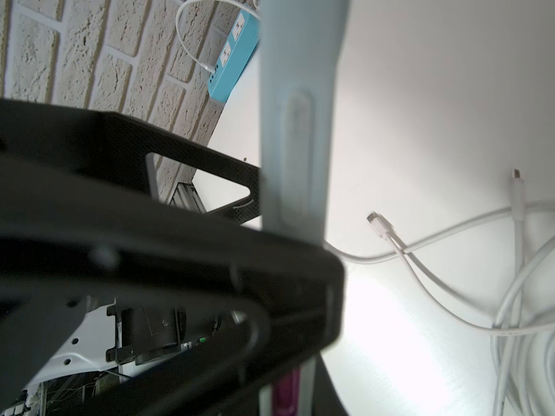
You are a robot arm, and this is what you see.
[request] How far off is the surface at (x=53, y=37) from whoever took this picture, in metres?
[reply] 0.354 m
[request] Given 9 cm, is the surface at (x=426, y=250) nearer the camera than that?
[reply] no
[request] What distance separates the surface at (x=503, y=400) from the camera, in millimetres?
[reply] 161 mm
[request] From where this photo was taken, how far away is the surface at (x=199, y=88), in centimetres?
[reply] 48.9 cm
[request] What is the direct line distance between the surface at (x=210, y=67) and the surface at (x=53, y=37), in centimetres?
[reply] 22.9 cm
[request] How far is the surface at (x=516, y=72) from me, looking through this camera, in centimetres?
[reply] 17.3 cm
